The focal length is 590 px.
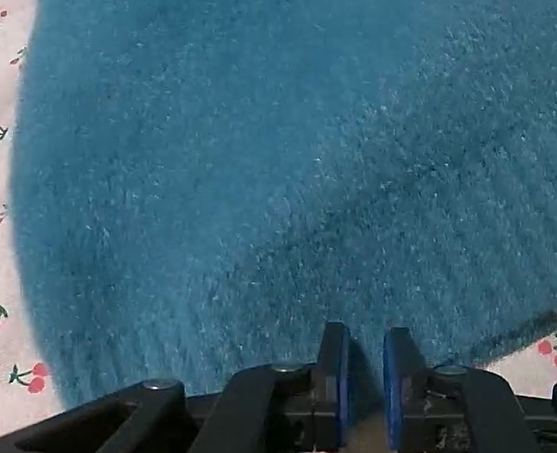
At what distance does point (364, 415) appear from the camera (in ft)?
0.52

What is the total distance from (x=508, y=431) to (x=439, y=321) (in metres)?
0.08

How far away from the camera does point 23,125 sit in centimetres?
21.3

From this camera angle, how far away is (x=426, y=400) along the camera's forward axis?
0.10m

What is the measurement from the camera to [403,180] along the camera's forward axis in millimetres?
164

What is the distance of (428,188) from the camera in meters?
0.16

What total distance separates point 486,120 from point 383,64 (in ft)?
0.12

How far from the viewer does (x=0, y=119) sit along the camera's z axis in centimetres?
24.7

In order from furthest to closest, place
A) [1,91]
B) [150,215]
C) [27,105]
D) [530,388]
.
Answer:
[1,91], [27,105], [150,215], [530,388]

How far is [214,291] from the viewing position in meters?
0.17

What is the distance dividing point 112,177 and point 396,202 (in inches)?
3.83

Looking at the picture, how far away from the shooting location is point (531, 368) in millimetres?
157

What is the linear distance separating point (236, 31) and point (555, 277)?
5.64 inches

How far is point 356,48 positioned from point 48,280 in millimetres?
128

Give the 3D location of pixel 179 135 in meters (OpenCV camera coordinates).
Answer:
(-0.034, -0.031, 0.198)

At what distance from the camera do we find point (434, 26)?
17.7 centimetres

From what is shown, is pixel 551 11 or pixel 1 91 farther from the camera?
pixel 1 91

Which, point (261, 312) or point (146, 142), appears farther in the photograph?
point (146, 142)

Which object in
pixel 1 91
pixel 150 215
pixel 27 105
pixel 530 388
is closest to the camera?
pixel 530 388

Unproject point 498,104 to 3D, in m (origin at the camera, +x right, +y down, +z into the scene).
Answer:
(0.065, -0.036, 0.162)

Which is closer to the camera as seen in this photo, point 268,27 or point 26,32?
point 268,27

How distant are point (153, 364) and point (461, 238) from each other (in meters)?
0.10

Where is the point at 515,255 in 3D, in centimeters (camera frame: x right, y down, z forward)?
(6.7, 0.9, 15.5)
